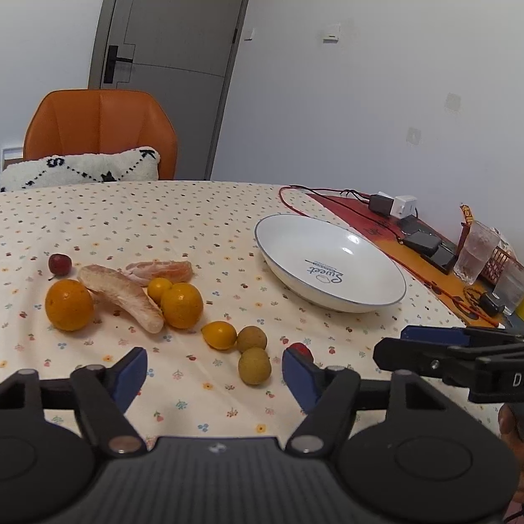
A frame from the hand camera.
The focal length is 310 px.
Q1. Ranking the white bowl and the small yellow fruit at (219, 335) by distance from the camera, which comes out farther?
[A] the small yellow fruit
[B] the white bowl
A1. [B] the white bowl

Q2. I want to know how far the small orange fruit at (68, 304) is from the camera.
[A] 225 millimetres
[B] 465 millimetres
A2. [A] 225 millimetres

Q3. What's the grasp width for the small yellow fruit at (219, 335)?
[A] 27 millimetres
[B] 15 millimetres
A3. [A] 27 millimetres

